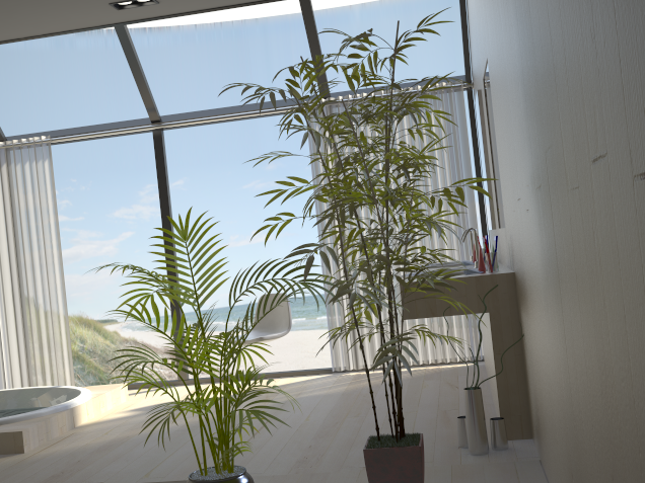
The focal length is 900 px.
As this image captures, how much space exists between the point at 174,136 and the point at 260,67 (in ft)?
6.98

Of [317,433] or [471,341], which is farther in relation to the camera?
[471,341]

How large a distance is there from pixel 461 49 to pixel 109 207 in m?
7.22

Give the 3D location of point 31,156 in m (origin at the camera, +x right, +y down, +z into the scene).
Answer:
(-2.34, -0.69, 7.15)

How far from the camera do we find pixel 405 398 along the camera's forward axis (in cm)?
555

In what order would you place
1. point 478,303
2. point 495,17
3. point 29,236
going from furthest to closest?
point 29,236
point 478,303
point 495,17

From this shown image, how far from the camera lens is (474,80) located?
646 centimetres

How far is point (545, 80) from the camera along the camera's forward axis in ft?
7.27

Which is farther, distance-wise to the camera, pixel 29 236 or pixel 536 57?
pixel 29 236

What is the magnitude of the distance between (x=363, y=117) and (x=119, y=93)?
14.6m

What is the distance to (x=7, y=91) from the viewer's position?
52.7ft

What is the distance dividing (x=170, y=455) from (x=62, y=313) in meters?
2.94

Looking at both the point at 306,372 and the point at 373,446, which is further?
the point at 306,372

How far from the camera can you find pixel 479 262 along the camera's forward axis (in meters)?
4.41

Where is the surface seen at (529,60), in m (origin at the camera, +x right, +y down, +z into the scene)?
(0.58, -0.50, 2.52)

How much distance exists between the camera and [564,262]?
87.4 inches

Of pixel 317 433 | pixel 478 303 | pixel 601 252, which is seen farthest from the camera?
pixel 317 433

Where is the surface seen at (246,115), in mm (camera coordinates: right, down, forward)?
(-582, -967, 6885)

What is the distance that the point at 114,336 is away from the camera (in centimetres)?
1674

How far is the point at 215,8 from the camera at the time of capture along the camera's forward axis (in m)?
6.36

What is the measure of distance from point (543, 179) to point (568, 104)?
2.18 ft

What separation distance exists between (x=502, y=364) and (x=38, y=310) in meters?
4.38

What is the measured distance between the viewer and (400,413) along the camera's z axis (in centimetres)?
318
